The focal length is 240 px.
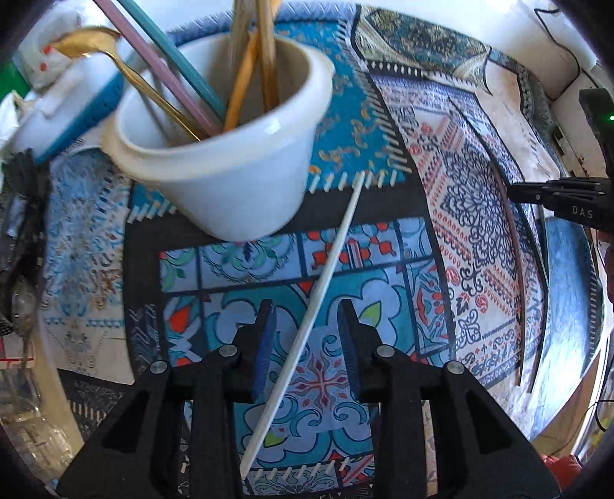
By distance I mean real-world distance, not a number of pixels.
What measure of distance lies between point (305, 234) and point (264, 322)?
7.0cm

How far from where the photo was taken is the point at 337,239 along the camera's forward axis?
15.2 cm

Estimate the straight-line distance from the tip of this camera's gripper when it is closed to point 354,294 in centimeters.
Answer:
3.3

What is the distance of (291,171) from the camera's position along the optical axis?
3.86 inches

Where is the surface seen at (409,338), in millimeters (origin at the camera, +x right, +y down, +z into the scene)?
(68, 61, 139)

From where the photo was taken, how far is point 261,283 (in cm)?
14.2

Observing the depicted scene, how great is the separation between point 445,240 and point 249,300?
146 millimetres

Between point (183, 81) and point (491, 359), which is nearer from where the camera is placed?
point (183, 81)

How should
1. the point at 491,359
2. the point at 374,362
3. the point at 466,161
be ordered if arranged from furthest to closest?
the point at 466,161, the point at 491,359, the point at 374,362

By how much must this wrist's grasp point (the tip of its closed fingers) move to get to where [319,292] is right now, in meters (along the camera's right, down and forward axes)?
(0.008, -0.007, 0.012)

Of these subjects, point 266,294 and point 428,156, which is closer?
point 266,294

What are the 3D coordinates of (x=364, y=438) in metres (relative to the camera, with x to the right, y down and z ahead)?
(0.039, 0.131, 0.118)

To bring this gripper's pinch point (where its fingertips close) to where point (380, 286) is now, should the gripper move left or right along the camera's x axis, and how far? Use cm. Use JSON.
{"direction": "right", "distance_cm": 4.8}

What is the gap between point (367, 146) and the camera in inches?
6.83

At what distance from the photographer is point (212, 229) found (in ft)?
0.416

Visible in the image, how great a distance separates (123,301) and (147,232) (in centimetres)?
5.5

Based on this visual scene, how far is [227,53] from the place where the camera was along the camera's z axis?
0.271 ft

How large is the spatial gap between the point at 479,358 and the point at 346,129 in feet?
0.715

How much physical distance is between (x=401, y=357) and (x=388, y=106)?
216 mm

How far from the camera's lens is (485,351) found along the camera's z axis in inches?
5.43

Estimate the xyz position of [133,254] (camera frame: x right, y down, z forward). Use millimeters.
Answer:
(-129, 5, 139)

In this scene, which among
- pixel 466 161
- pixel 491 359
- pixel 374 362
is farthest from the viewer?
pixel 466 161

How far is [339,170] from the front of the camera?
0.543ft

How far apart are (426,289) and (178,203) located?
15.8cm

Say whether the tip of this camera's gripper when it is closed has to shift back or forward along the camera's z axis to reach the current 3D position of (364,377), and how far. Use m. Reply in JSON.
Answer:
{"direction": "back", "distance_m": 0.061}

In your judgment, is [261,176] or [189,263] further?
[189,263]

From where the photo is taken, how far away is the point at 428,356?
136 millimetres
